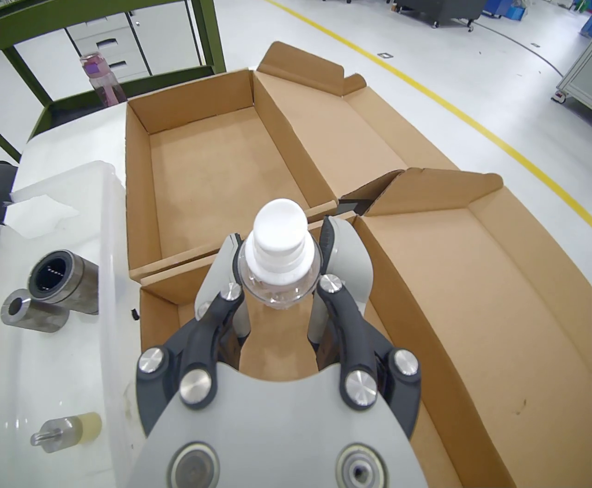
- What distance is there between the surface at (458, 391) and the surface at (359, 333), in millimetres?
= 157
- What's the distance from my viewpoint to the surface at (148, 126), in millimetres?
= 384
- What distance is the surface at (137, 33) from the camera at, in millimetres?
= 1352
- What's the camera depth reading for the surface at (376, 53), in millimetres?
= 1971
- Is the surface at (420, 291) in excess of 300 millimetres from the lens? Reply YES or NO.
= NO
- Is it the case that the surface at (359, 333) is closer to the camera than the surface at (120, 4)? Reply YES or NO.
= YES
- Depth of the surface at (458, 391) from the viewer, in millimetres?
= 154
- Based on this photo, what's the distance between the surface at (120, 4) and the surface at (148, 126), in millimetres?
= 338
